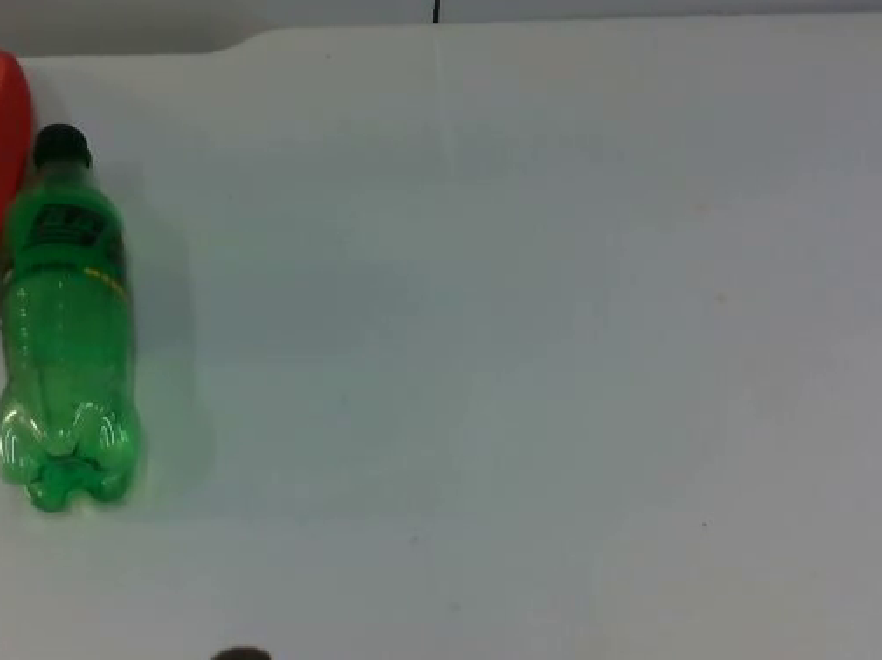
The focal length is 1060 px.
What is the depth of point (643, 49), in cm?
70.6
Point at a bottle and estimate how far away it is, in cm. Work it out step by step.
Location: (65, 426)
Opposite edges: (2, 317), (130, 317)
Span in the image = 130 - 2 = 128 px
Real span: about 5.7 cm
Depth = focal length * real span / span in the image = 1060 * 5.7 / 128 = 47.2 cm
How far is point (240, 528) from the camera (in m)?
0.468
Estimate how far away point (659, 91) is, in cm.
67.5
